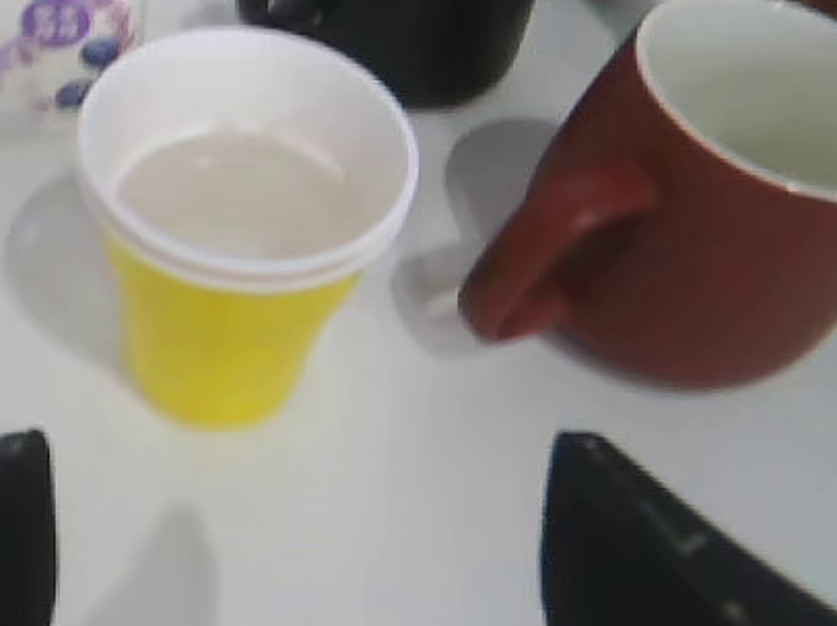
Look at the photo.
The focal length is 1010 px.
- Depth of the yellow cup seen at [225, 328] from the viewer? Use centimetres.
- 21.0 cm
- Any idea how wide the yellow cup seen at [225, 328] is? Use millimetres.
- 65 mm
